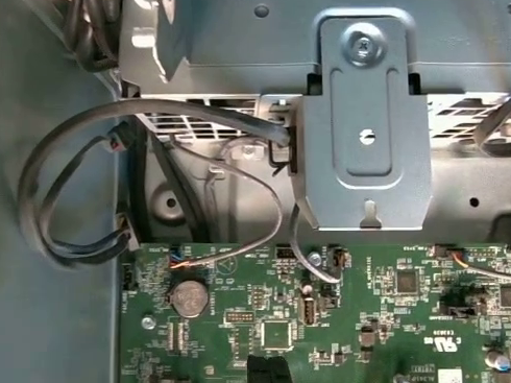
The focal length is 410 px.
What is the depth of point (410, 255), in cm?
23.4
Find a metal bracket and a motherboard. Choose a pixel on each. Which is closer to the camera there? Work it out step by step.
Metal bracket: pixel (363, 176), depth ≈ 15.6 cm
Motherboard: pixel (416, 335), depth ≈ 23.0 cm
Comparison: 15.6 < 23.0
Closer to the camera: metal bracket
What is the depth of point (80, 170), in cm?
18.2
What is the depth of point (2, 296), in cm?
12.4
